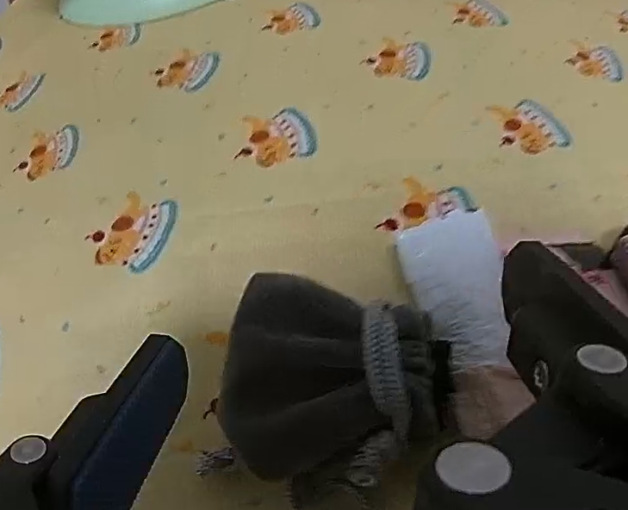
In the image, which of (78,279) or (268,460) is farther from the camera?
(78,279)

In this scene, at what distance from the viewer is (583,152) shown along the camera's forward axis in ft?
0.71

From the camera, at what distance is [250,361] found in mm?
133

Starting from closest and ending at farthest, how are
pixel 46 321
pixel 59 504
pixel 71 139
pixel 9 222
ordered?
pixel 59 504 → pixel 46 321 → pixel 9 222 → pixel 71 139

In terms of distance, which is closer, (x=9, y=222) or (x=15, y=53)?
(x=9, y=222)

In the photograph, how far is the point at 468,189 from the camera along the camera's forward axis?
0.683 feet

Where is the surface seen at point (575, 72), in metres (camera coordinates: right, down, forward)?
(0.145, -0.100, 0.257)

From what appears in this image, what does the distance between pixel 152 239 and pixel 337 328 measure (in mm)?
103

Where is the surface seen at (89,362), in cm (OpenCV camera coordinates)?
(-7.9, 3.9, 17.2)

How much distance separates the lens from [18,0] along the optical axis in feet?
1.23

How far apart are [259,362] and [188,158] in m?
0.13

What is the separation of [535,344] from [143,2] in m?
0.34

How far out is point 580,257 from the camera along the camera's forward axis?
0.18 m

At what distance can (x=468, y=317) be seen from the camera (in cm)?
15.2

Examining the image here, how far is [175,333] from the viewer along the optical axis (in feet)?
0.58

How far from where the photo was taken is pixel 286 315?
138 mm

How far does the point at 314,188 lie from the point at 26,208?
13.5 centimetres

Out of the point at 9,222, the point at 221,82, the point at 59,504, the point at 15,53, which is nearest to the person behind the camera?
the point at 59,504

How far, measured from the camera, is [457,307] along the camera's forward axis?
0.15 meters

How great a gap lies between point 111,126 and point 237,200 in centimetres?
9.2

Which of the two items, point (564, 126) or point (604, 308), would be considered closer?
point (604, 308)

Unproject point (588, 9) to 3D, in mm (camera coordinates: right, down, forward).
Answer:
(190, -170, 306)

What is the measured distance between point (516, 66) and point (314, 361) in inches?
8.47
